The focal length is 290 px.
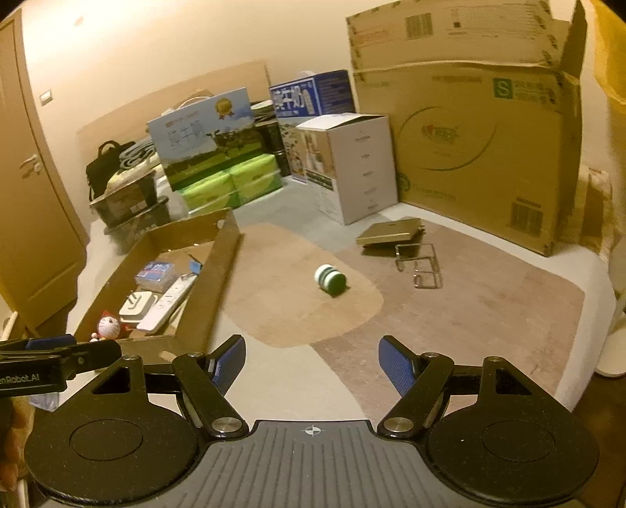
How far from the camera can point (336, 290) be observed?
0.39 meters

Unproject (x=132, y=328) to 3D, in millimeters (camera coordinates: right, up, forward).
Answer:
(-298, -97, 413)

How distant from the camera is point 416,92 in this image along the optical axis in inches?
15.50

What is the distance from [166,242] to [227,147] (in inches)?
11.91

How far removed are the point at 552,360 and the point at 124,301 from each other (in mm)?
656

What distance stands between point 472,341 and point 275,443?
0.30 metres

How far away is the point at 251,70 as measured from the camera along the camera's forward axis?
5.377 ft

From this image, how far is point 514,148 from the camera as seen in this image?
0.31 meters

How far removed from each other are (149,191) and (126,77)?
1.31m

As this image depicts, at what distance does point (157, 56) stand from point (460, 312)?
6.663ft

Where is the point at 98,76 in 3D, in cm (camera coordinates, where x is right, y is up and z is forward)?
(-128.9, 117.3, 110.9)

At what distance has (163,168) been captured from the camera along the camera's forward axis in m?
0.64

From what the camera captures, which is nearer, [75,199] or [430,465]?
[430,465]

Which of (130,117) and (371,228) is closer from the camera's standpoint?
(371,228)

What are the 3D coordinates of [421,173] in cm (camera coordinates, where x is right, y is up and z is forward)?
(20.0, 17.6, 48.6)

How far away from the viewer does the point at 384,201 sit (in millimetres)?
552

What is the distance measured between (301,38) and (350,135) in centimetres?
142.8

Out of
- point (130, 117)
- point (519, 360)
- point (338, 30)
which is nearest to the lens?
point (519, 360)

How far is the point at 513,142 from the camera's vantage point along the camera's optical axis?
304 millimetres

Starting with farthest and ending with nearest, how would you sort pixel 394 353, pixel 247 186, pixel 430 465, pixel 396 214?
pixel 247 186 → pixel 396 214 → pixel 394 353 → pixel 430 465

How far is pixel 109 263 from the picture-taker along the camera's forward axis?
0.67 m

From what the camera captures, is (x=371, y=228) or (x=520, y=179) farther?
(x=371, y=228)

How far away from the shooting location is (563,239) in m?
0.36
